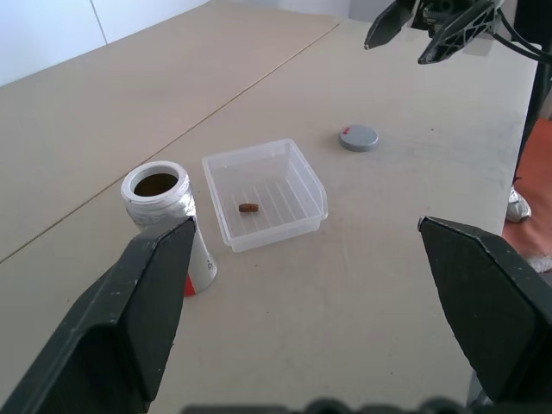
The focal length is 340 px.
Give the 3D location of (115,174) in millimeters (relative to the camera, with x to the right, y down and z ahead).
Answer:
(-187, -41, 393)

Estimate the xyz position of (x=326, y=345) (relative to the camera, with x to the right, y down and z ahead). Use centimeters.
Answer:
(3.7, 9.9, 24.6)

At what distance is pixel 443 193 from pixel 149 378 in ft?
1.165

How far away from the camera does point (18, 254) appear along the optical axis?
1.031ft

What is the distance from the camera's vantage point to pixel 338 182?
37.5 cm

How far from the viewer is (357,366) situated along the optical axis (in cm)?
23.4

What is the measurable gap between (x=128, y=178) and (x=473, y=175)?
0.352 m

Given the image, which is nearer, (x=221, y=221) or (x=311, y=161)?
(x=221, y=221)

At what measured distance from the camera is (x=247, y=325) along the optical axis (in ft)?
0.849

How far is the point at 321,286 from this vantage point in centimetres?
28.1

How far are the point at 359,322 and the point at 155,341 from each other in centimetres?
21.4

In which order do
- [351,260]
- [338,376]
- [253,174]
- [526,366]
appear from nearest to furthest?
1. [526,366]
2. [338,376]
3. [351,260]
4. [253,174]

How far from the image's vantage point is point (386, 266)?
29.3cm

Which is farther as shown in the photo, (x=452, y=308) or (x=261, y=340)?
(x=261, y=340)

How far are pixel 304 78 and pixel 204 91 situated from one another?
164 millimetres

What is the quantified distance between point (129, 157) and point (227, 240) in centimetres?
20.5

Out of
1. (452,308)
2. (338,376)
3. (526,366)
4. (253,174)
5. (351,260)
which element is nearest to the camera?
(526,366)

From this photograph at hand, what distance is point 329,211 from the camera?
0.343 metres

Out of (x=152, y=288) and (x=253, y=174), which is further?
(x=253, y=174)

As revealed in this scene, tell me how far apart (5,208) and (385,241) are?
392 mm

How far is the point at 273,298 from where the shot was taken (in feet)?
0.901

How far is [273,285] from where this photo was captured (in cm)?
28.4

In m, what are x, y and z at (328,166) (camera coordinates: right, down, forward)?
(0.060, -0.051, 0.395)
